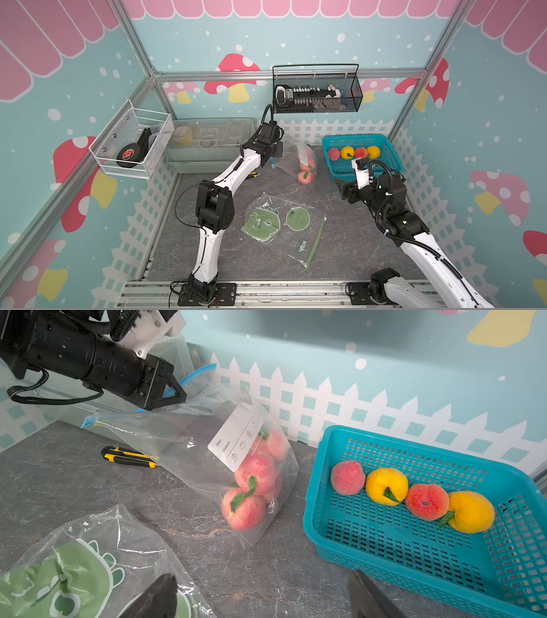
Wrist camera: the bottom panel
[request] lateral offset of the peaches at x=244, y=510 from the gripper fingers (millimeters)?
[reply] That's 29 millimeters to the left.
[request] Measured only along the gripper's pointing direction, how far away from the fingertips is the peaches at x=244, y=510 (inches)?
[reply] 9.5 inches in the pointing direction.
